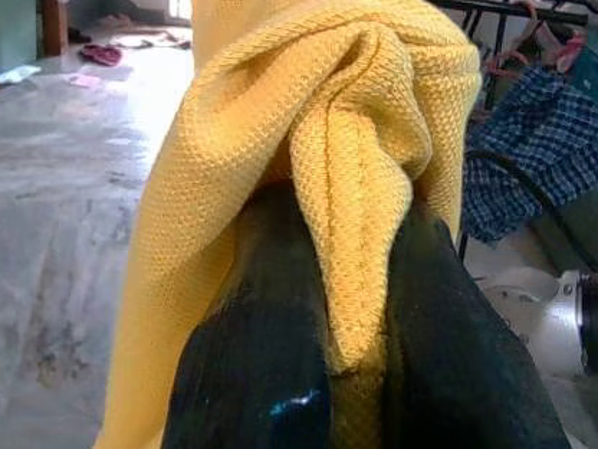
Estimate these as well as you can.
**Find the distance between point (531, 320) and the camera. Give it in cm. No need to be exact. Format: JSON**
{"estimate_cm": 33}

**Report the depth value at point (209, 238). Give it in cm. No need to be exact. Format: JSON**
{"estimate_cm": 8}

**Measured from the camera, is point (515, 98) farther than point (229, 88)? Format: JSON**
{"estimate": true}

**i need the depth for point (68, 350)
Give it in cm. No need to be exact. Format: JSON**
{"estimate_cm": 125}

